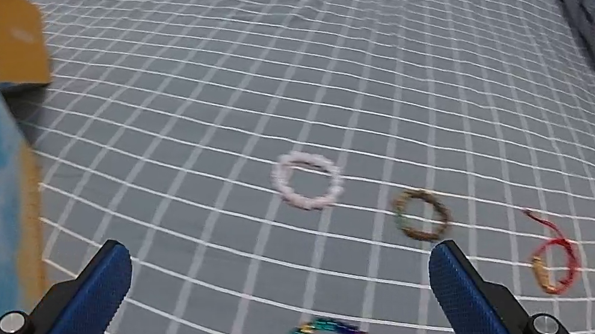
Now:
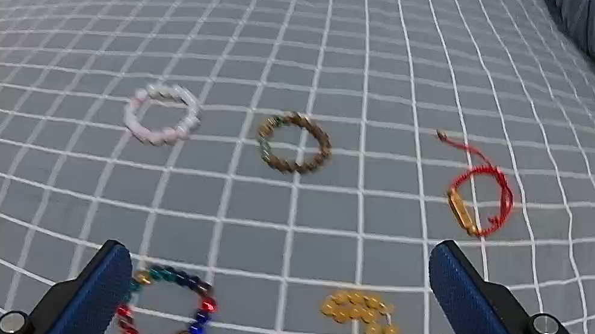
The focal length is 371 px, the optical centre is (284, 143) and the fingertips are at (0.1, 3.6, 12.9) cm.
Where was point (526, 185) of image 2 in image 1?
[586, 253]
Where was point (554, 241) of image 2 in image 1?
out of view
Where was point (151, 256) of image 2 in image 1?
[316, 310]
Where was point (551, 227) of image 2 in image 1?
out of view
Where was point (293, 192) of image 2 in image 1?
[425, 257]
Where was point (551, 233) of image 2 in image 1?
out of view
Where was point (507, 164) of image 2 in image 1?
[573, 236]
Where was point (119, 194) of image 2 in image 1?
[278, 253]
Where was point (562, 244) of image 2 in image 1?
out of view
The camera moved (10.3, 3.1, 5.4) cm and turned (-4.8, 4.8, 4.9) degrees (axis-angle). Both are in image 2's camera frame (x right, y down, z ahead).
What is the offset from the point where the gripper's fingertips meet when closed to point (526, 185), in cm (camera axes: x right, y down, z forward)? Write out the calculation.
In image 1: (586, 253)
Lens distortion: too large to triangulate
Depth by eye ≈ 28.1 cm
Right of the camera ≈ 21.8 cm
Down from the camera ≈ 3.8 cm
From the fingertips = (right, down, depth) - fingertips = (21.8, 3.8, 28.1) - (0.1, 3.6, 12.9) = (21.7, 0.2, 15.2) cm
Between the fingers? no
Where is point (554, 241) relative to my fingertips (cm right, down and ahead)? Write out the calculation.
In image 1: out of view, so can't triangulate
Depth by eye ≈ 24.5 cm
Right of the camera ≈ 22.9 cm
Down from the camera ≈ 8.4 cm
From the fingertips = (right, down, depth) - fingertips = (22.9, 8.4, 24.5) - (0.1, 3.6, 12.9) = (22.8, 4.8, 11.6) cm
Between the fingers? no
